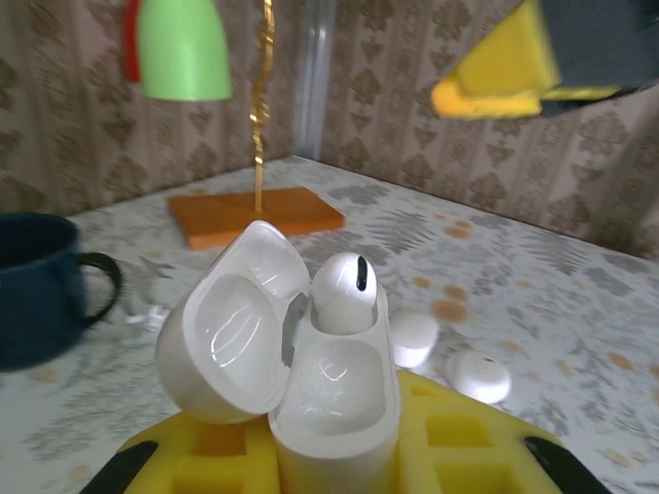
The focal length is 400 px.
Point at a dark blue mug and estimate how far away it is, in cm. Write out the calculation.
Location: (44, 319)
Edge pixels: (61, 218), (61, 353)
Apparent size = 353 - 218 = 135 px
True size ≈ 10.2 cm
Distance from the camera = focal length * true size / apparent size = 400 * 10.2 / 135 = 30.2 cm
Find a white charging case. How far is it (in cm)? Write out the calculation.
Location: (243, 354)
Edge pixels: (197, 284), (397, 436)
Apparent size = sqrt((397 - 197)^2 + (436 - 284)^2) = 251 px
True size ≈ 3.8 cm
Distance from the camera = focal length * true size / apparent size = 400 * 3.8 / 251 = 6.1 cm
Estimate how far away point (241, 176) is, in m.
0.709
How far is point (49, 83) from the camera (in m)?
0.445
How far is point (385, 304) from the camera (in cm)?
9.2
